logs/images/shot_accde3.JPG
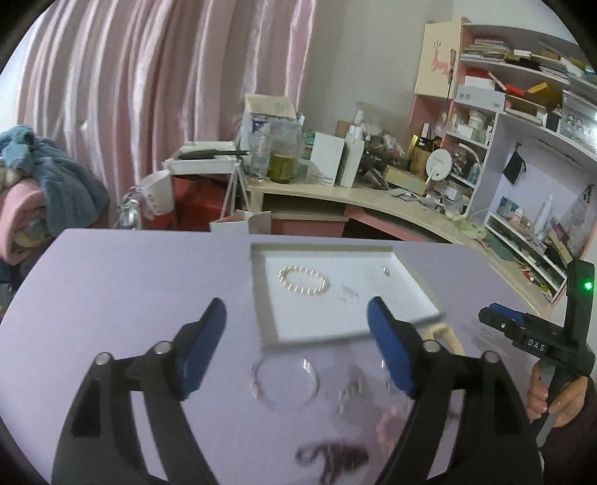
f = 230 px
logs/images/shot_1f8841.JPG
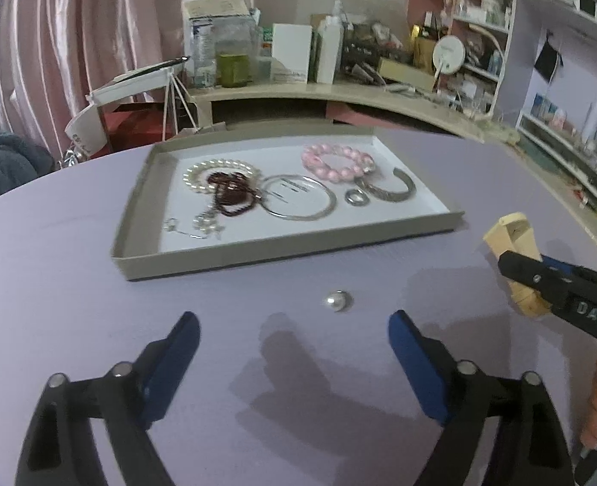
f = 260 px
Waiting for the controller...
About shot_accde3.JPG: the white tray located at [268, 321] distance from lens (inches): 11.2
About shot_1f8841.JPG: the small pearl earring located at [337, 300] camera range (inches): 6.5
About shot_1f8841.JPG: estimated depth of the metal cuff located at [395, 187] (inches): 10.9
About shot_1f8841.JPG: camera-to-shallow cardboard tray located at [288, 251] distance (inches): 7.4
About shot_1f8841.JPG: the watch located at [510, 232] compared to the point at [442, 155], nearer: watch located at [510, 232]
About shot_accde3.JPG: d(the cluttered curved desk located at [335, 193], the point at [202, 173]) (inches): 17.9
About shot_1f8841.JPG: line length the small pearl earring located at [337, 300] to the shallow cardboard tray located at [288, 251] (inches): 2.0
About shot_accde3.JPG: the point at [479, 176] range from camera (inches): 29.5
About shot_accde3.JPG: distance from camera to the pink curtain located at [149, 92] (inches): 24.8
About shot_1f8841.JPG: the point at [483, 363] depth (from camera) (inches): 5.4
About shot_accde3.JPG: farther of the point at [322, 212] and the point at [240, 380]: point at [322, 212]
